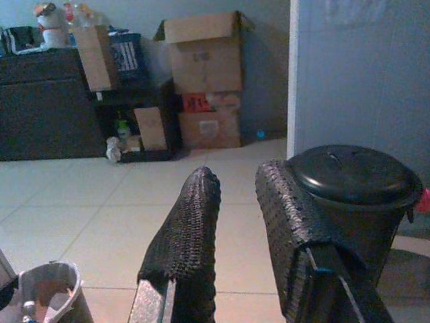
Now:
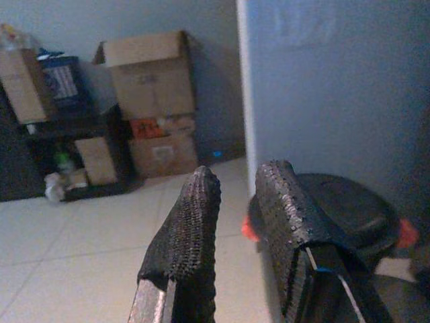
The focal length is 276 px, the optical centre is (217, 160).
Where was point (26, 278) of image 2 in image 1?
[91, 217]
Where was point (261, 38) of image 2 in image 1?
[309, 16]
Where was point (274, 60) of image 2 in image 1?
[320, 38]
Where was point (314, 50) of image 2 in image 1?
[361, 28]
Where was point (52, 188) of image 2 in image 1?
[112, 150]
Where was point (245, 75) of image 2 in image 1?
[292, 51]
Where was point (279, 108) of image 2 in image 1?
[322, 84]
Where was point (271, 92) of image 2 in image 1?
[315, 68]
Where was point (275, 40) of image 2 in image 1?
[323, 18]
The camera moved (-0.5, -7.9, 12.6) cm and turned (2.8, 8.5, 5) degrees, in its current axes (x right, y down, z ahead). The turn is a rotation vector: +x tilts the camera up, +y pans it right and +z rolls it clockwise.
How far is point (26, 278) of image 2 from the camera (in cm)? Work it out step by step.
Match in image 1: (91, 217)
Lens distortion: small
Without the rotation = (91, 217) rotated by (-2.8, -8.5, -5) degrees = (42, 250)
Parallax in y = 250 - 278 = -28 px
Pixels from centre = 250 - 160 = 90 px
Depth = (focal length * move down - pixels from centre * move ahead) / parallax = (276 * (-7.9) - 90 * 12.6) / (-28) = (-2180.4 - 1134) / (-28) = -3314.4 / (-28) = 118.4 cm
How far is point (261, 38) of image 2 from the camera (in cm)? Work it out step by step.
Match in image 1: (309, 16)
Lens distortion: small
Without the rotation = (309, 16) rotated by (-2.8, -8.5, -5) degrees = (252, 32)
Parallax in x = 252 - 261 = -9 px, too small to triangulate
Depth ~ 85.9 cm
